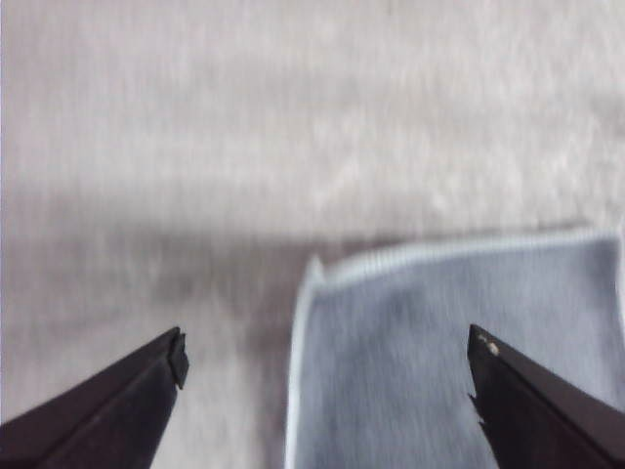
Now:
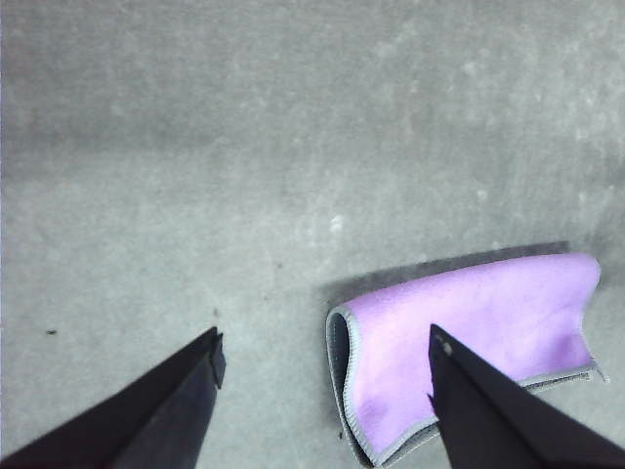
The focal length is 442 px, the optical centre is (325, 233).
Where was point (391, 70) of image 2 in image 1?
[335, 219]
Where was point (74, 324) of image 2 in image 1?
out of view
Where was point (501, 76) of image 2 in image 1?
[481, 207]
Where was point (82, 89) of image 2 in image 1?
out of view
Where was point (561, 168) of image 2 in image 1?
[587, 305]
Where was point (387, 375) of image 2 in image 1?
out of view
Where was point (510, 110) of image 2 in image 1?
[503, 245]
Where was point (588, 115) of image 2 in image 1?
[601, 236]
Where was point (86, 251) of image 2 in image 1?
out of view
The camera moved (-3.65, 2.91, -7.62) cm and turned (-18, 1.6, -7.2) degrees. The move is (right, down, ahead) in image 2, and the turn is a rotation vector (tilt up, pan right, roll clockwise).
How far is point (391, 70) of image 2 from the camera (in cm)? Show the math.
Match in image 1: (335, 219)
Lens distortion: small
Without the rotation = (335, 219) rotated by (18, -1.6, 7.2) degrees = (334, 75)
Parallax in x = 334 - 391 = -57 px
Pixels from centre = 334 - 325 = 9 px
Depth = (focal length * move right - pixels from centre * move ahead) / parallax = (442 * (-3.65) - 9 * (-7.62)) / (-57) = (-1613.3 - (-68.58)) / (-57) = -1544.72 / (-57) = 27.1 cm
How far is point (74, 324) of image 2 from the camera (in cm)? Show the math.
Match in image 1: out of view, so can't triangulate
Estimated depth ≈ 20.4 cm
